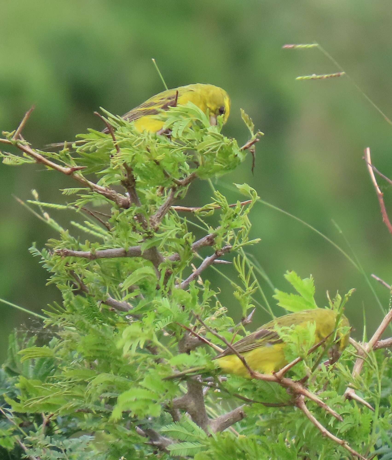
How long does the bare twig at (105, 253) measure from end to end (meters)?
0.054 metres
How much length does the yellow bird with bowed head at (273, 345) have (meters)?
0.124 metres
Straight-line distance, the bare twig at (105, 253) to the yellow bird with bowed head at (273, 345) (meters)?
0.133 metres
What width must the gripper clear to close on the bare twig at (105, 253) (meters)?
0.005 metres
Depth of the yellow bird with bowed head at (273, 345) from the viewer (meters)?
0.599 metres
depth from camera for the thorny branch at (211, 207)
Give it in meters.
0.582 metres
